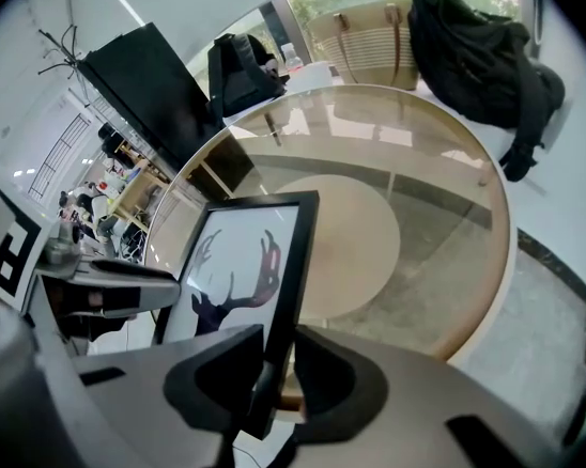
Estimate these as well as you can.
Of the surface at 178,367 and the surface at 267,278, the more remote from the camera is the surface at 267,278.
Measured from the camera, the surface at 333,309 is 12.2 inches away.
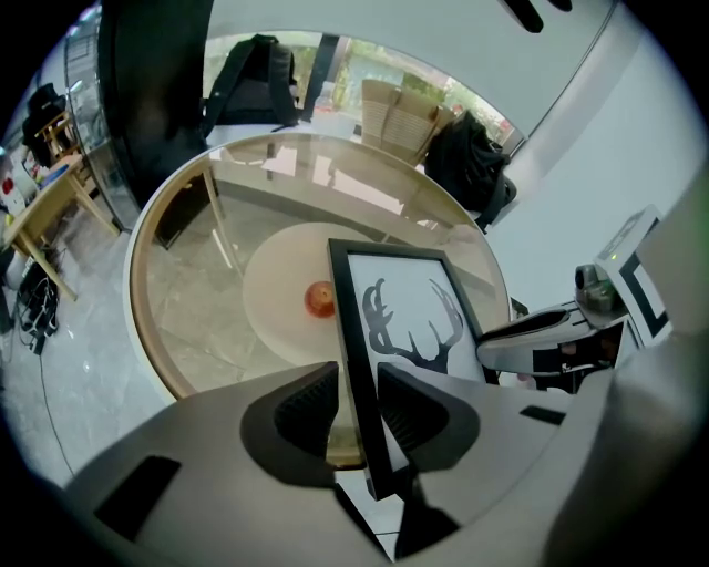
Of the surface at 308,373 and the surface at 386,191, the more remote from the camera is the surface at 386,191.
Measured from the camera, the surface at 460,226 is 15.3 inches away.
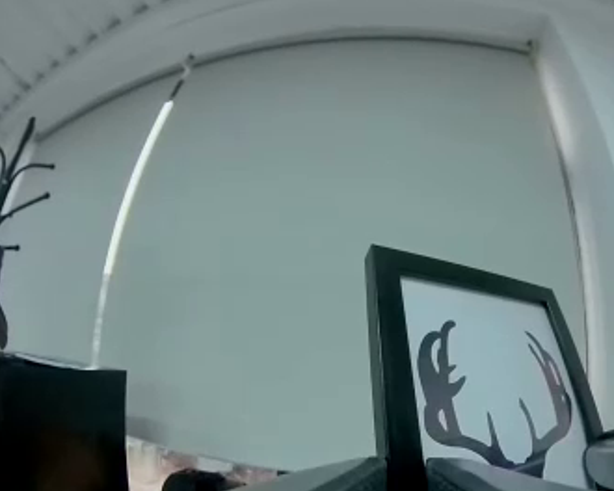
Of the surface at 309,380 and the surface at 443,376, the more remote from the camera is the surface at 309,380.
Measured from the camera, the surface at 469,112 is 37.9 inches away.
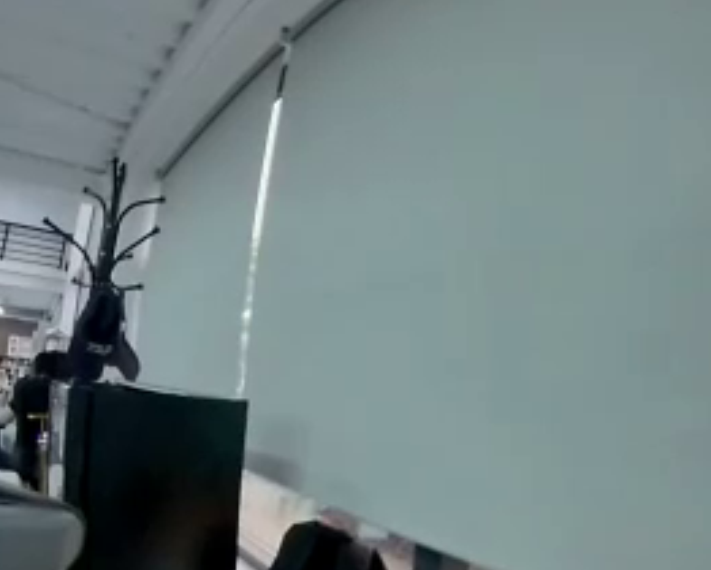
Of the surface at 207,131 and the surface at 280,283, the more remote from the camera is the surface at 207,131.
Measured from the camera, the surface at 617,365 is 21.4 inches away.
